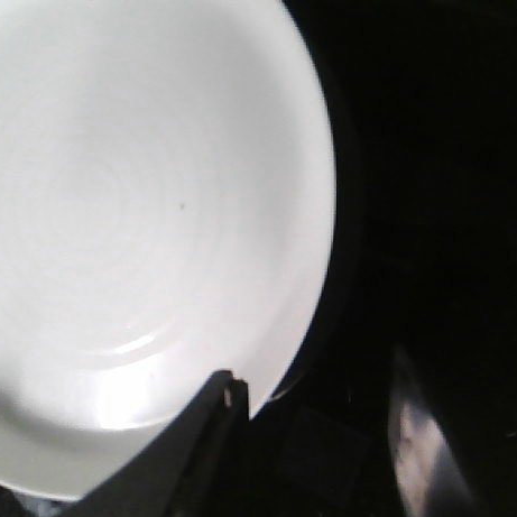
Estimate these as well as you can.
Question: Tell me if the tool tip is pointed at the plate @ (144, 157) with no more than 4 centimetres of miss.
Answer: no

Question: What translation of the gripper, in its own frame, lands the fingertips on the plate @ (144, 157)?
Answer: 5.9 centimetres left, 3.6 centimetres up, 9.0 centimetres forward

